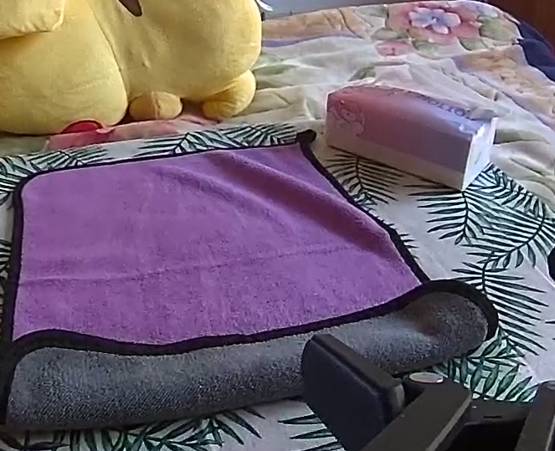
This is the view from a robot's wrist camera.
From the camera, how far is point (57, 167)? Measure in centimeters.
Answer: 56.6 centimeters
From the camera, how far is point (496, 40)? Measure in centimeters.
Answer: 102.6 centimeters
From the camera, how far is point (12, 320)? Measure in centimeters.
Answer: 35.8 centimeters
